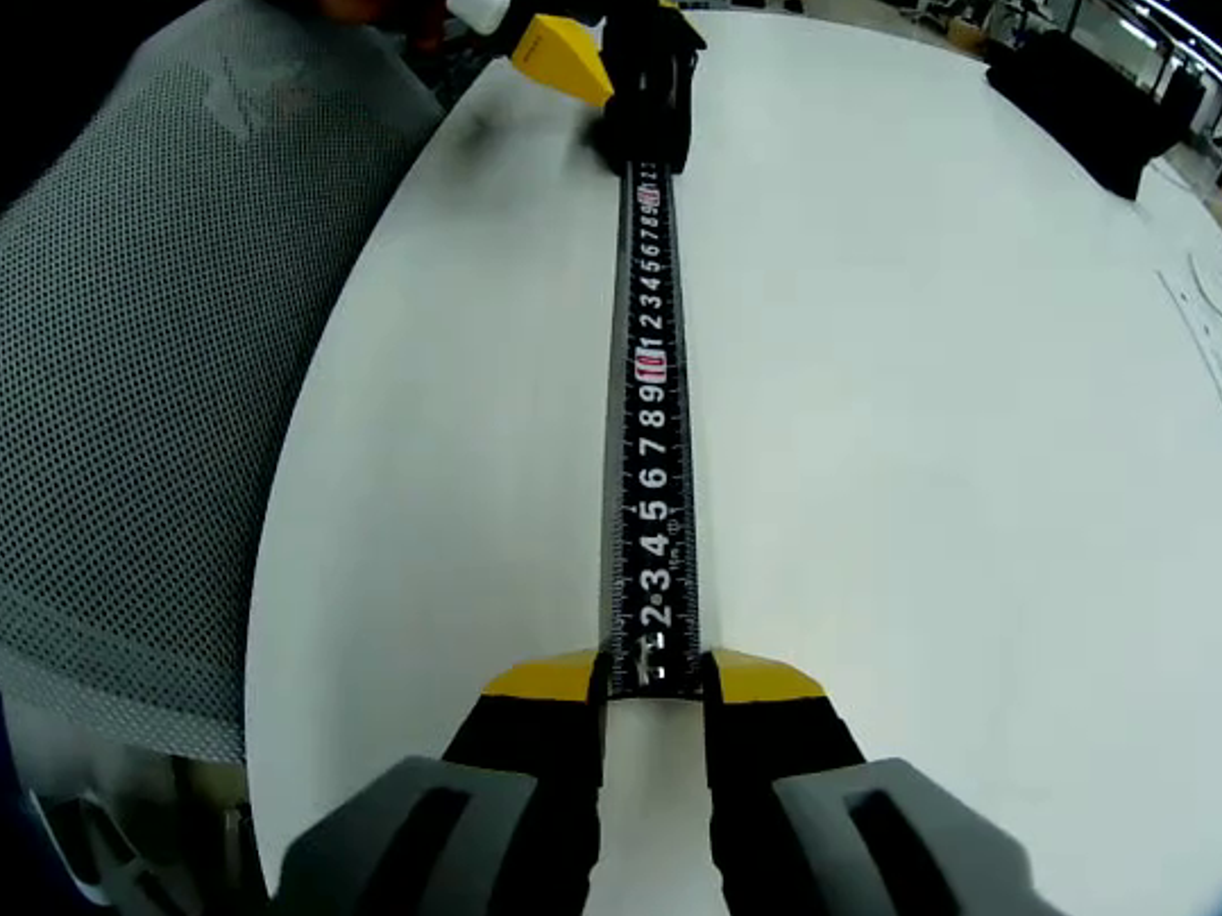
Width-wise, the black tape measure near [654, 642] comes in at 24 mm.
